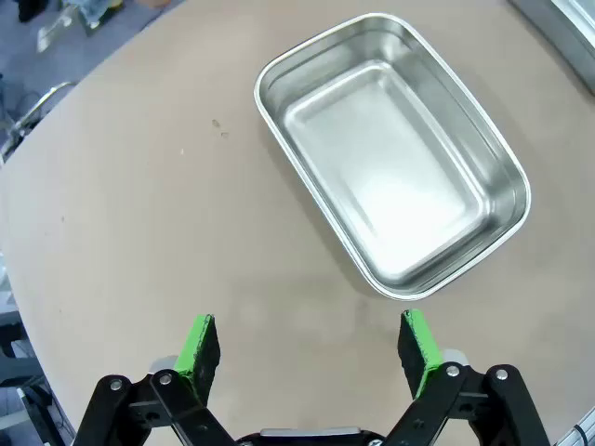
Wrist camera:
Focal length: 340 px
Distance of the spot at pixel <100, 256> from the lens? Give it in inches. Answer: 10.9 inches
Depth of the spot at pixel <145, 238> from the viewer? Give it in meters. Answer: 0.271 meters
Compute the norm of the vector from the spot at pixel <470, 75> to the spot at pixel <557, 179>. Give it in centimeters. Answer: 11.7 centimeters
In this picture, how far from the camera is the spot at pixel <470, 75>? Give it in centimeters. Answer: 24.5 centimeters
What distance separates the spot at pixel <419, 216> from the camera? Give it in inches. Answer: 9.3 inches
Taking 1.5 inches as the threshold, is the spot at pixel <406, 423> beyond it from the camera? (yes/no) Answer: yes
